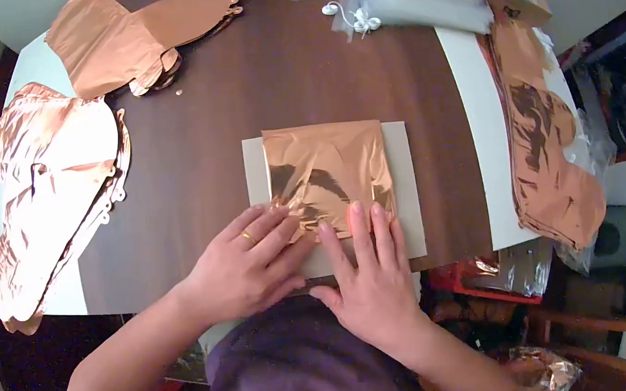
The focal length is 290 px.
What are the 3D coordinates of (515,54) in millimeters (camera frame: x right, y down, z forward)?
(355, -262, 363)

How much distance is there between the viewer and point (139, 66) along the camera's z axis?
306 millimetres

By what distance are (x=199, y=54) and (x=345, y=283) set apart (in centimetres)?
34.5

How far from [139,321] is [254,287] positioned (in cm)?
12.6

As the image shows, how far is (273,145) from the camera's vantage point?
303mm

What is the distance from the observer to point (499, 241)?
326 millimetres

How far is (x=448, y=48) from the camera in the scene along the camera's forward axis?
357 millimetres

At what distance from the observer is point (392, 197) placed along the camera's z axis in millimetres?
317

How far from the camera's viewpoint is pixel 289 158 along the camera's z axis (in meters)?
0.305

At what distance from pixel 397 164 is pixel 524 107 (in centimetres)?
27.3

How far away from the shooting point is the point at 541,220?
0.330m

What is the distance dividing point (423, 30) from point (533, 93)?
220 mm

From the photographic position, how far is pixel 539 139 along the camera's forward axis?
34.7cm

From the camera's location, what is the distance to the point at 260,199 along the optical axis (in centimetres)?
30.4

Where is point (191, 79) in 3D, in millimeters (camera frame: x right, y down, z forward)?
(-156, -153, 325)

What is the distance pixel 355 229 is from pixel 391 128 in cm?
12.6

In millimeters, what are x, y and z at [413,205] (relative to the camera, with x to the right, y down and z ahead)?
(116, 11, 317)

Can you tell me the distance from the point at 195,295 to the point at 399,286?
0.195 metres
